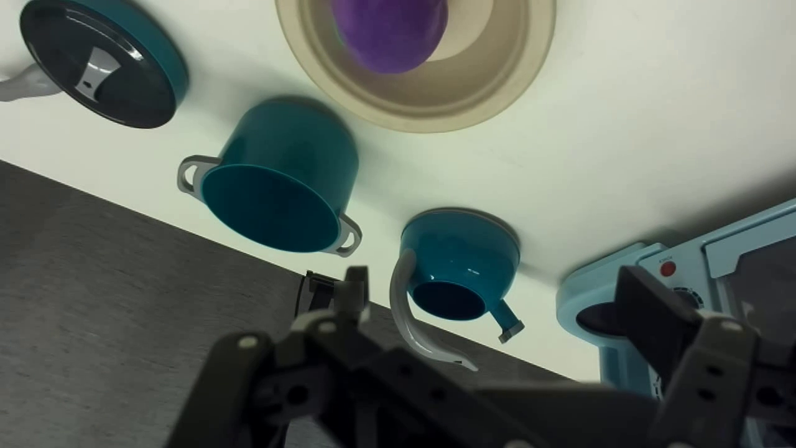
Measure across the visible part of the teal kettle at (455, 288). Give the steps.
True span ≈ 11.3 cm
Endpoints: (389, 291), (510, 286)
Apparent span = √((510 − 389)² + (291 − 286)²) = 121 px
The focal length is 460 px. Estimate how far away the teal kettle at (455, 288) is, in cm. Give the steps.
Distance from the camera = focal length × true span ÷ apparent span = 460 × 11.3 ÷ 121 = 43.0 cm
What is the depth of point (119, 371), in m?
0.69
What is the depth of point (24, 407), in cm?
63.0
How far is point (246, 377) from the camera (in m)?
0.10
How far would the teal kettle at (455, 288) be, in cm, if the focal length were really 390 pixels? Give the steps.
Distance from the camera = focal length × true span ÷ apparent span = 390 × 11.3 ÷ 121 = 36.4 cm
